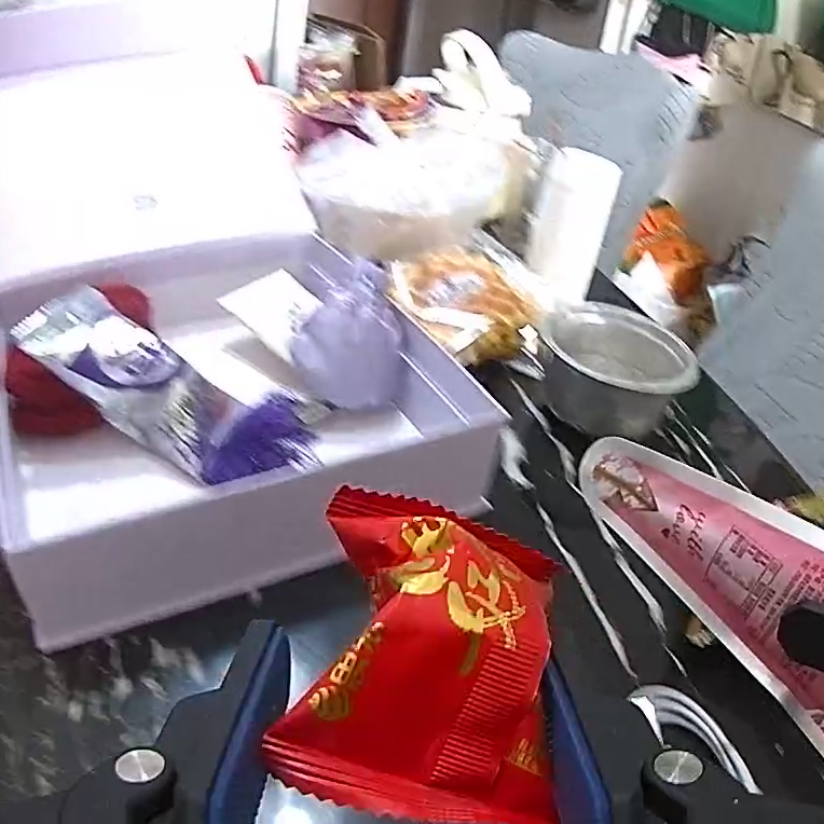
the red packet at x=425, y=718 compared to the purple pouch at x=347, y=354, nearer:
the red packet
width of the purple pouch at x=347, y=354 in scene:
6 centimeters
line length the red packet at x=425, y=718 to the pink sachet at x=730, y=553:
12 centimeters
